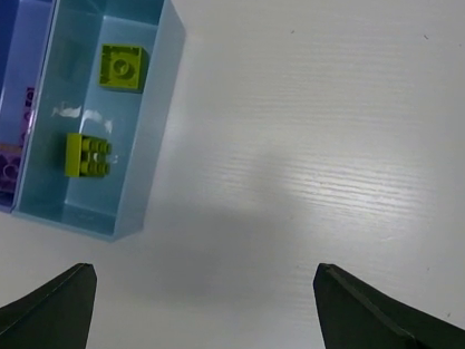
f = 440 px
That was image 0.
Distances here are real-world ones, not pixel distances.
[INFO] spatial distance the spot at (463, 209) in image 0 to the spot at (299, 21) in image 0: 8 in
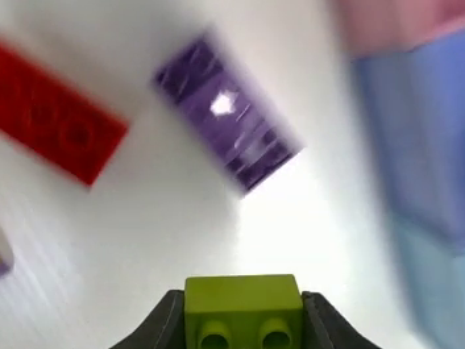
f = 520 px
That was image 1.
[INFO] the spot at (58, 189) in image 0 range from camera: 14 in
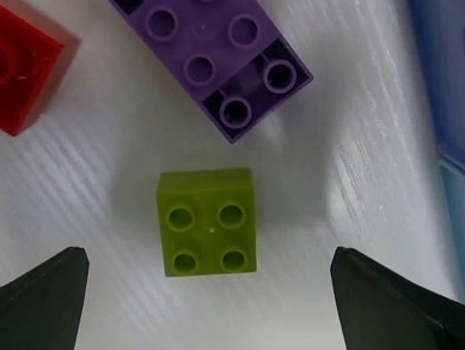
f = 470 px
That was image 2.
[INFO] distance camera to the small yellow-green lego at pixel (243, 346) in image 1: 5 in
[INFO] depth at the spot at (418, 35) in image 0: 14 in
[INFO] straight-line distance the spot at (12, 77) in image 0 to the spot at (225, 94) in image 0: 7 in
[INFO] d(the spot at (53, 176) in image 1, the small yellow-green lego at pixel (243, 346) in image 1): 6 in
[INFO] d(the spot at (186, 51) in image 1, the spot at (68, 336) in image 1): 6 in
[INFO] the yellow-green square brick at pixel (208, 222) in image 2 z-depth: 6 in
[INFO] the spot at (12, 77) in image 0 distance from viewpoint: 14 in
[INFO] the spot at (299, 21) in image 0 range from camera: 14 in
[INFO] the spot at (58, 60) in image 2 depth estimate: 5 in
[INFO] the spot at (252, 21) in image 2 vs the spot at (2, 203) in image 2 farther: The spot at (2, 203) in image 2
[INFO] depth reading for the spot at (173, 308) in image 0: 14 in
